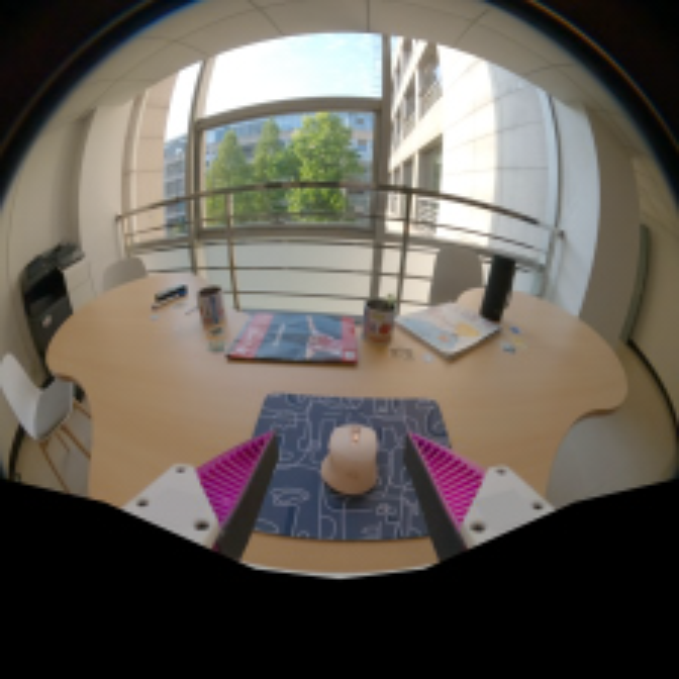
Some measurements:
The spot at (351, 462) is 4 centimeters above the tabletop.
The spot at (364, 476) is 3 centimeters above the tabletop.
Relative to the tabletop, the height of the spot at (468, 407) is 0 centimeters.
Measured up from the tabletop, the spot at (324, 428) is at 0 centimeters.
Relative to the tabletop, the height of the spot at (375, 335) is 2 centimeters.
